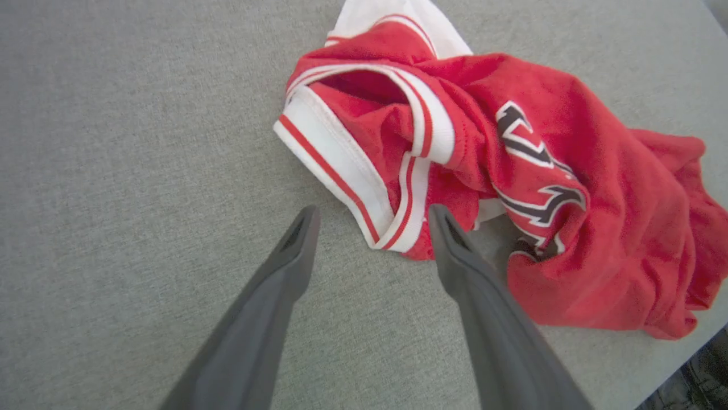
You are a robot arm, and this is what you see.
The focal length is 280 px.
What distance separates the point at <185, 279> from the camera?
roughly 14.0 centimeters
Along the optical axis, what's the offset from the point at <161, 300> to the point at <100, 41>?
roughly 2.8 centimeters
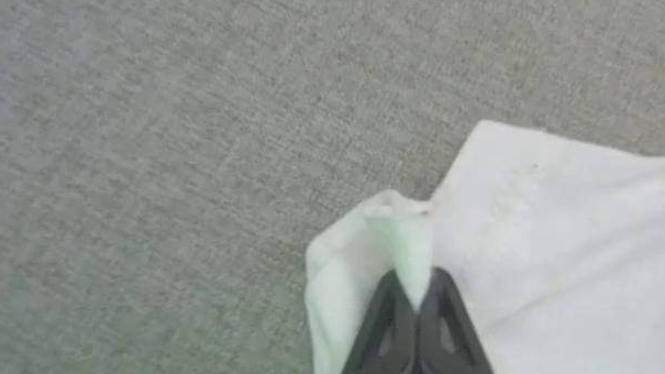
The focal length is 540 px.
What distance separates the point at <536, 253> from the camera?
roughly 10.4 centimeters
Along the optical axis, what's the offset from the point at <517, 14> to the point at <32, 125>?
roughly -2.3 centimeters
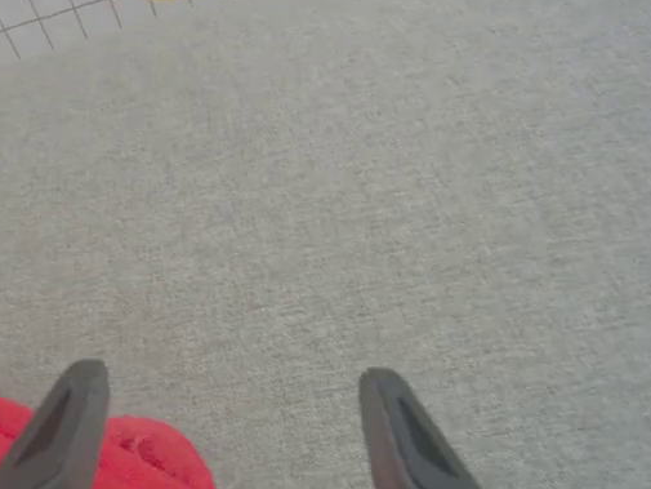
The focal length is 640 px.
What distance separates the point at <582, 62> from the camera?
roughly 27.5 centimeters
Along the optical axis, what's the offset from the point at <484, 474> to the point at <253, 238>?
roughly 6.2 centimeters
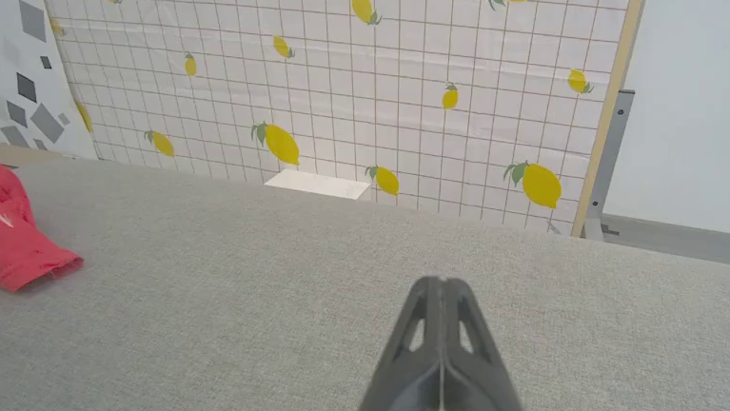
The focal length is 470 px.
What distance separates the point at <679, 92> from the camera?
roughly 92.6 centimeters
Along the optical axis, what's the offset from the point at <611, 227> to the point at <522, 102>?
roughly -21.9 centimeters
